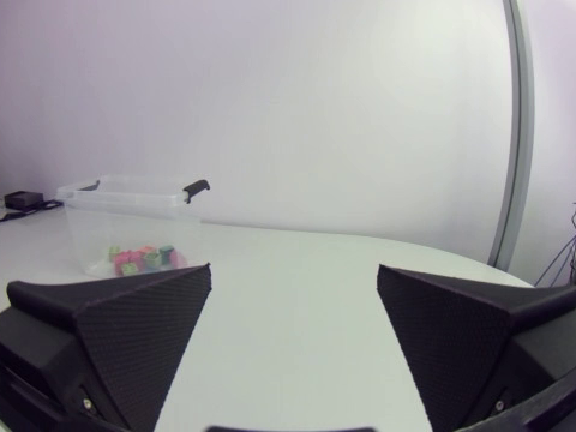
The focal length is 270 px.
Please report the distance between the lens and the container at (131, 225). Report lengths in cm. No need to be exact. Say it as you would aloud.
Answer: forty centimetres
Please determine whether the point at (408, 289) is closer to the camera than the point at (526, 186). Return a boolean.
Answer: true
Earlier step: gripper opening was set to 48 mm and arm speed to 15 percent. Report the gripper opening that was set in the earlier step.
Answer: The gripper opening was set to 48 mm.
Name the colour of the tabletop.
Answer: The tabletop is white.
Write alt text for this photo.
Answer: A robot gripper's two dark fingers are open above a white table, with a clear bin of colourful pieces to the left.
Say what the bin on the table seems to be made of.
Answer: Clear plastic
